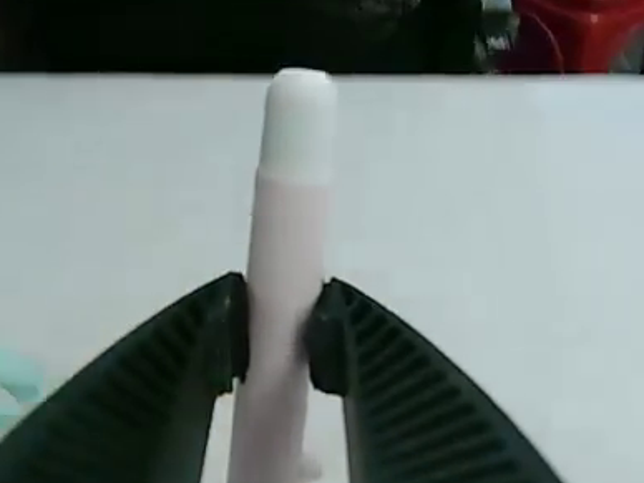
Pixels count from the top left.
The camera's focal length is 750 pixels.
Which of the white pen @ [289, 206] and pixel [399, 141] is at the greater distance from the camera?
pixel [399, 141]

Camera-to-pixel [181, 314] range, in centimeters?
12.1 cm

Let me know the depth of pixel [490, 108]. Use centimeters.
47.6 cm

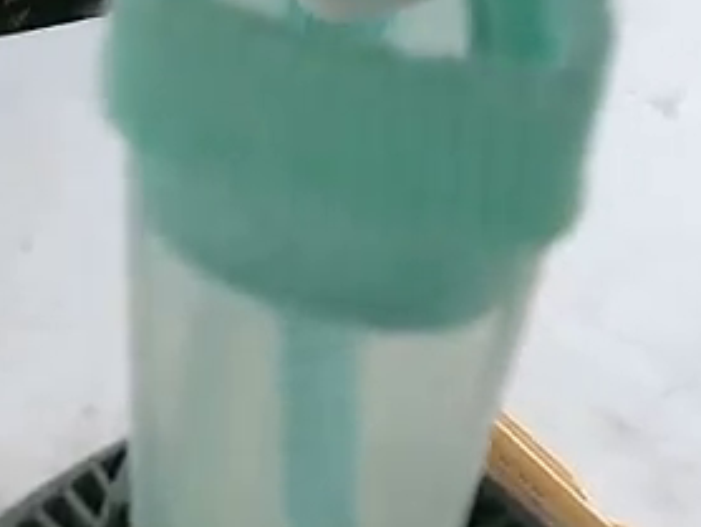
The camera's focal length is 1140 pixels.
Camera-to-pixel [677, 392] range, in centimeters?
34.6 cm

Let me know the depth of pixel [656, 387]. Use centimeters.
34.6 cm

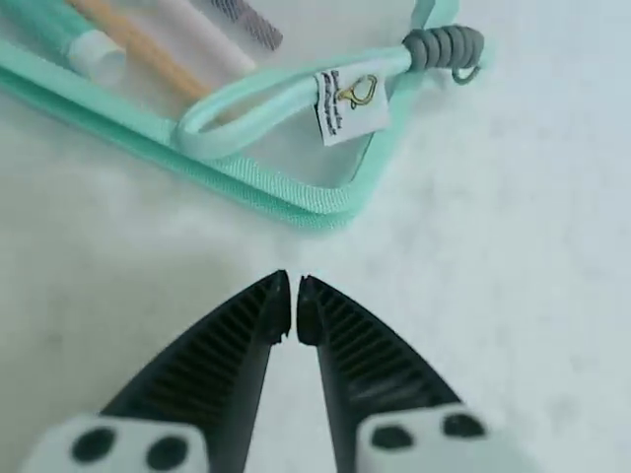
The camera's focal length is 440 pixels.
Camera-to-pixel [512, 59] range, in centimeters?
24.5 cm

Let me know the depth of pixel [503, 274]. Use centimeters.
19.1 cm

